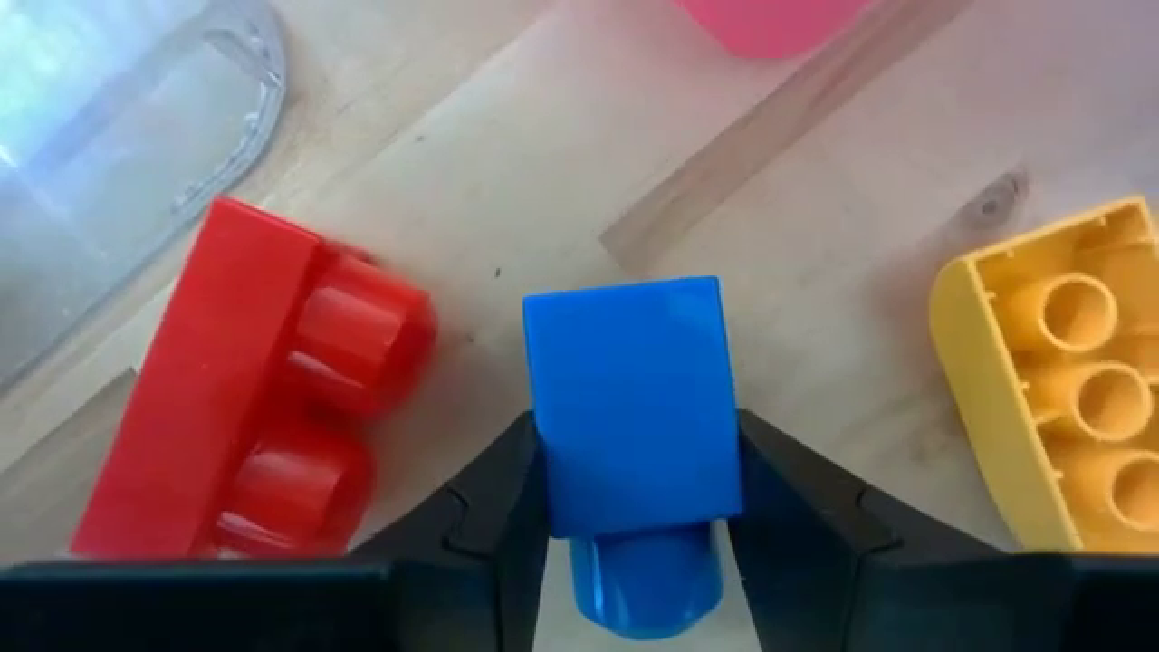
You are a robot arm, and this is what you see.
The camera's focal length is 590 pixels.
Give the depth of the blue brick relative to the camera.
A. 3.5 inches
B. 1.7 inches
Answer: A
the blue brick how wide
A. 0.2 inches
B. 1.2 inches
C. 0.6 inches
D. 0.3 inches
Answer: B
